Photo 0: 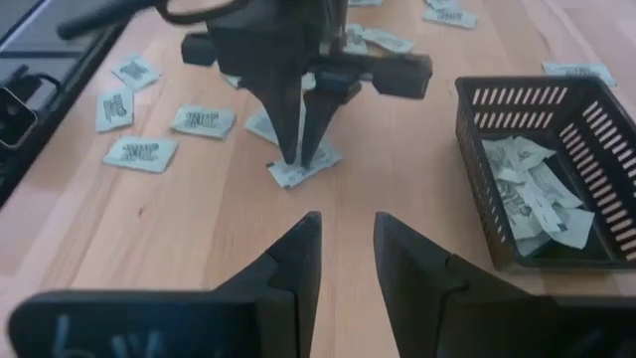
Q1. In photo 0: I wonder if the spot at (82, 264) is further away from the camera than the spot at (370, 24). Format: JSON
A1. {"answer": false}

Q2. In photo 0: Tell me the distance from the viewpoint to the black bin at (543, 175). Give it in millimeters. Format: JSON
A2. {"answer_mm": 250}

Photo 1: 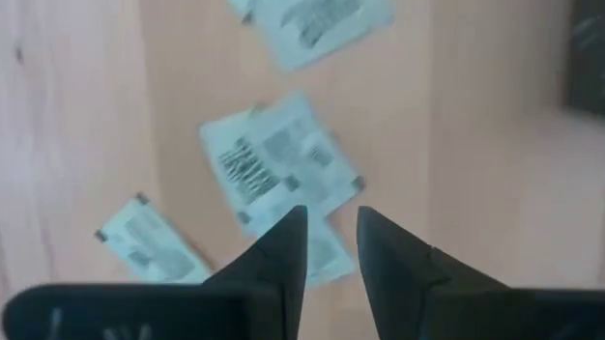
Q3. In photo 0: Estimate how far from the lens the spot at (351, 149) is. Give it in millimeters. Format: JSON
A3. {"answer_mm": 290}

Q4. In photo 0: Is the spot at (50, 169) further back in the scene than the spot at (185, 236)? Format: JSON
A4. {"answer": true}

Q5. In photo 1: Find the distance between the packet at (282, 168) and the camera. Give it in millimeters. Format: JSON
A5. {"answer_mm": 165}

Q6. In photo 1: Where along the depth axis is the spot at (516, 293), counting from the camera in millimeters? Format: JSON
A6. {"answer_mm": 38}

